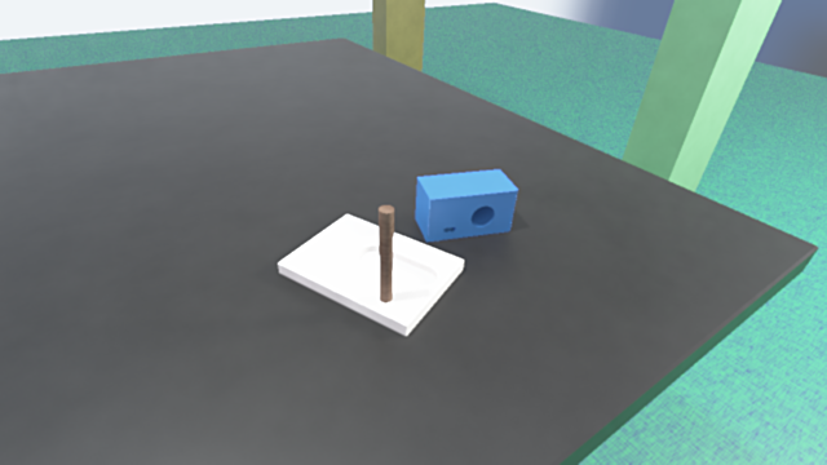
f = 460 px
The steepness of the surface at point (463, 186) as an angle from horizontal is 0°.
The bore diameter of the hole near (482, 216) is 20 mm.
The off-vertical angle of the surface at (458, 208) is 0°.
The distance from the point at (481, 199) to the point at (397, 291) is 105 mm.
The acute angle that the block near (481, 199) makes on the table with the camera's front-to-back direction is 73°.
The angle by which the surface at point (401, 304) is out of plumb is 90°.
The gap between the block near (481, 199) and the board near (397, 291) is 15 mm.
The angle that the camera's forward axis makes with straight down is 55°.
